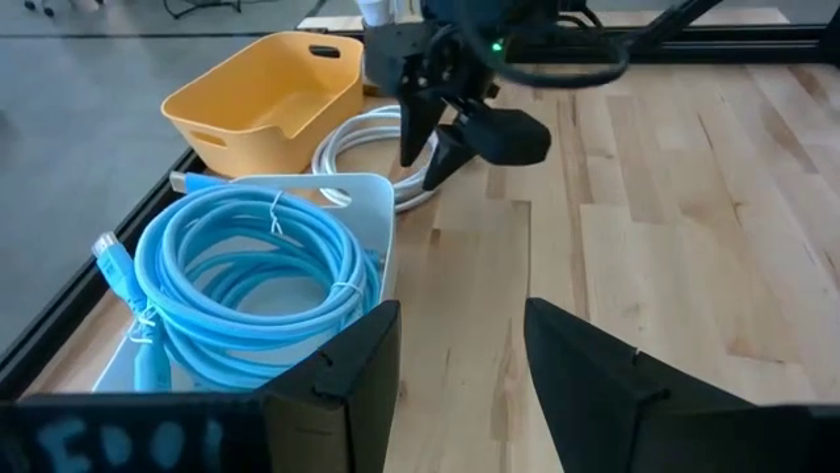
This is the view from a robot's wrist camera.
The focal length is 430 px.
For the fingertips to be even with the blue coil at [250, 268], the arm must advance 18.5 centimetres.
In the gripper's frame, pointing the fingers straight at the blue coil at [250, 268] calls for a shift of 13.7 centimetres to the left and 6.8 centimetres down.
